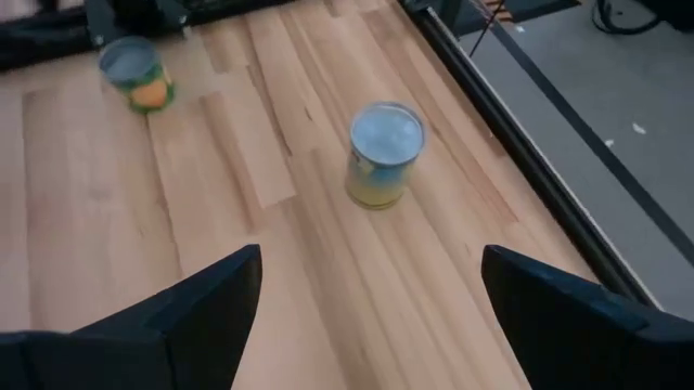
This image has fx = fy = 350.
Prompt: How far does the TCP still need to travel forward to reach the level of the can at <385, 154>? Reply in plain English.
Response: The along-axis distance from the fingertips to the can at <385, 154> works out to 20.7 centimeters.

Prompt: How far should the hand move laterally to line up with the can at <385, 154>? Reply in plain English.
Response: Taken left-right from the claw, the can at <385, 154> is located 2.5 centimeters to the right.

